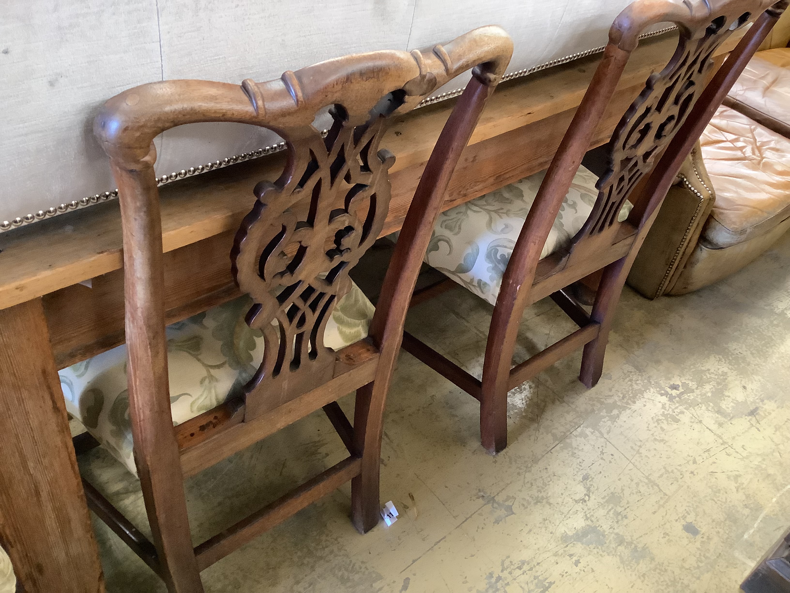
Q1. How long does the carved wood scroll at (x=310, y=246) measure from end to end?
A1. 0.47 meters

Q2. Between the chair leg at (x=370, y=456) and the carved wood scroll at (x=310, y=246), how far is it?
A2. 0.62 meters

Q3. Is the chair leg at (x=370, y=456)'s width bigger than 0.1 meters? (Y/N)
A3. N

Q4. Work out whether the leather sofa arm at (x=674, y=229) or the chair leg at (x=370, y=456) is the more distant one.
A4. The leather sofa arm

